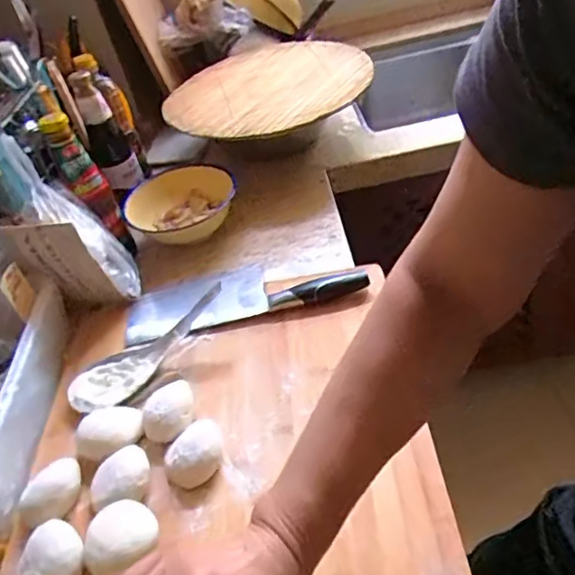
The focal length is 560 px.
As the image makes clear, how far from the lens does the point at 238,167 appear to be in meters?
0.936

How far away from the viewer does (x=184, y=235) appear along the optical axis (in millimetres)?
786

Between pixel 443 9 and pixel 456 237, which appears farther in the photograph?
pixel 443 9

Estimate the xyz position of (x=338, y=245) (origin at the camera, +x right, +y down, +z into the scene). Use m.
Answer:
(0.071, -0.059, 0.767)

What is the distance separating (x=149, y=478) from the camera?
545 millimetres

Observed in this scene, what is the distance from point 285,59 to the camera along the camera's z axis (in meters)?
0.986

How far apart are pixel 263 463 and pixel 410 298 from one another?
0.820 feet

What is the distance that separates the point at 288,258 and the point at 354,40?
639 millimetres

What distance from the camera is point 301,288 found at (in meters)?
0.680

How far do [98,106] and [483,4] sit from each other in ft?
2.974

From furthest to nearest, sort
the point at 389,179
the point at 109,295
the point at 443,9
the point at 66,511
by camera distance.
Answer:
the point at 443,9, the point at 389,179, the point at 109,295, the point at 66,511

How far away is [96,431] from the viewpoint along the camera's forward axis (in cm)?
57.2

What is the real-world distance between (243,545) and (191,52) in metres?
0.964

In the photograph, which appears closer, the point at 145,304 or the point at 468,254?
the point at 468,254

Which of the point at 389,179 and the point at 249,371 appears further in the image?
the point at 389,179

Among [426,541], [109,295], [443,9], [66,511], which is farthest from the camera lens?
[443,9]

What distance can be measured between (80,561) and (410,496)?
29.2cm

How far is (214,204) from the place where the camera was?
875 millimetres

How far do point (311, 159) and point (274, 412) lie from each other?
1.596 feet

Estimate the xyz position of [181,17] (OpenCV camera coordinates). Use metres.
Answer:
(-0.202, -0.517, 1.027)

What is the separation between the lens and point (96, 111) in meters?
0.826

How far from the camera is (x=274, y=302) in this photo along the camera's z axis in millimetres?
678

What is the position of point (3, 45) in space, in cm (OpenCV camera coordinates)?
(-38.0, -32.3, 71.3)
